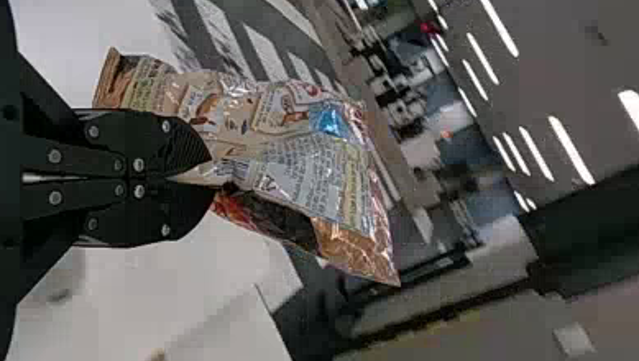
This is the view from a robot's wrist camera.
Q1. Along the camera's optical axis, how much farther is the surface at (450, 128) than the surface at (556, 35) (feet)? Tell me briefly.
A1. About 33.3 ft further away.

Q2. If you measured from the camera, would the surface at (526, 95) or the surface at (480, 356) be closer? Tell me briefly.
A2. That would be the surface at (480, 356).

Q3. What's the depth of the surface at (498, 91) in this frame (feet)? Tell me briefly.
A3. Around 26.1 ft.

